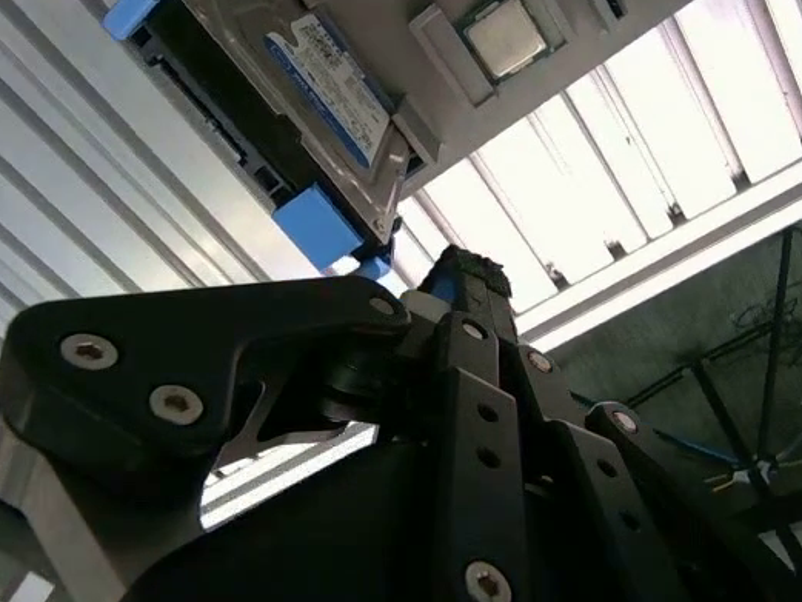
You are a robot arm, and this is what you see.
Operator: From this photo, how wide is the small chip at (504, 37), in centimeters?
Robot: 3.0 centimeters
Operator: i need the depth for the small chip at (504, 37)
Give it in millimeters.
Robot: 305 millimeters
